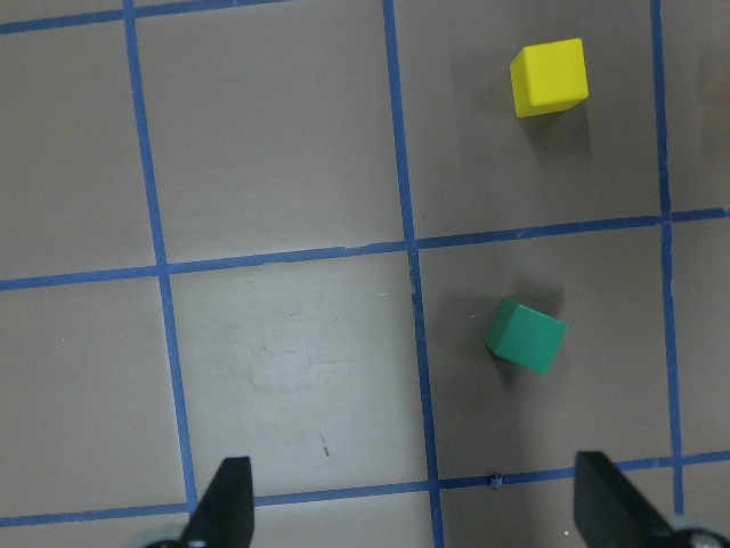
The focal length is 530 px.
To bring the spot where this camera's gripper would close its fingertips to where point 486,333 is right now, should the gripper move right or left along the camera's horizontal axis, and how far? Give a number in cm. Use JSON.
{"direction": "right", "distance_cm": 10.2}

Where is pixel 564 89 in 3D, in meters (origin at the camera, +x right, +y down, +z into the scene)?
(0.164, -0.156, 0.442)

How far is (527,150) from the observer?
49.5cm

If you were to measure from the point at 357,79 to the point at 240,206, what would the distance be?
161 millimetres

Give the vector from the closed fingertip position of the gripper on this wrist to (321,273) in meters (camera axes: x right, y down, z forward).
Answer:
(-0.057, -0.060, 0.345)

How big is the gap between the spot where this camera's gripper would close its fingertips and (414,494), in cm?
39.9

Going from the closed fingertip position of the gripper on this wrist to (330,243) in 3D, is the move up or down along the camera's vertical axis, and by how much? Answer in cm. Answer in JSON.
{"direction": "up", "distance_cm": 8.8}

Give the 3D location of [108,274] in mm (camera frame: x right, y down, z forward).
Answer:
(-248, -2, 507)

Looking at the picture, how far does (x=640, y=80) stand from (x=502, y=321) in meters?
0.26

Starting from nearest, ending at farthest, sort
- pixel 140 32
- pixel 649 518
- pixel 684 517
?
pixel 649 518
pixel 140 32
pixel 684 517

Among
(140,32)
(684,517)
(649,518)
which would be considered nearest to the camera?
(649,518)

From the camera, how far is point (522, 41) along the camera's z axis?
48.7 cm

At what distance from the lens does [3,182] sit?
500 mm

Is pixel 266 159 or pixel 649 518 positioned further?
pixel 266 159

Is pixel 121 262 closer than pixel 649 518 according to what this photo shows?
No

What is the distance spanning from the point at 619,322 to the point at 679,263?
7.9cm

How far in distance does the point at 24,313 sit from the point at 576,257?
0.53 m

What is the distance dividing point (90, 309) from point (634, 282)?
523 mm

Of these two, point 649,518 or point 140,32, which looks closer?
point 649,518

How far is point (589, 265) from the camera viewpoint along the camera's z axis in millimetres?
504

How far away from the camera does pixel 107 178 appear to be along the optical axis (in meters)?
0.50

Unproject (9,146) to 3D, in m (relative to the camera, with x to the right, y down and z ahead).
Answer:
(-0.338, -0.122, 0.497)

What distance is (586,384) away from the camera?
514mm

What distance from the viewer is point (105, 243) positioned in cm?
50.4

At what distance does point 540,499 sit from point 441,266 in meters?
0.25

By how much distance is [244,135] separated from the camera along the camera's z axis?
1.624 feet

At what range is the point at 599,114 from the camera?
0.49 metres
